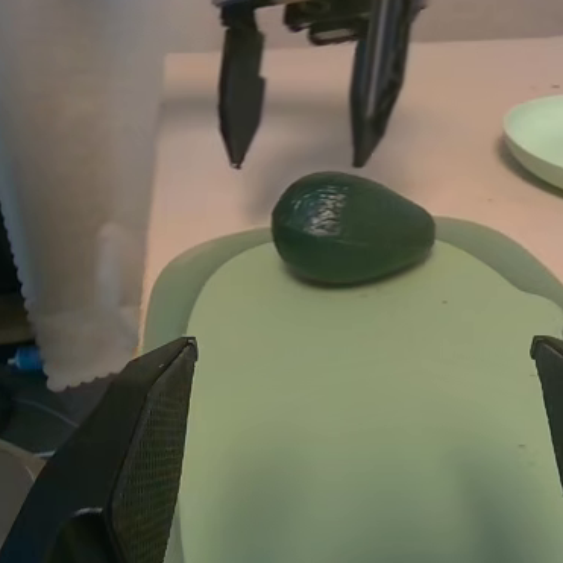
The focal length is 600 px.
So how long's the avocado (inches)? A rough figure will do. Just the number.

3

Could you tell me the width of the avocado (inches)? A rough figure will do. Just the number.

2

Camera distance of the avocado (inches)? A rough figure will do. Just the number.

12

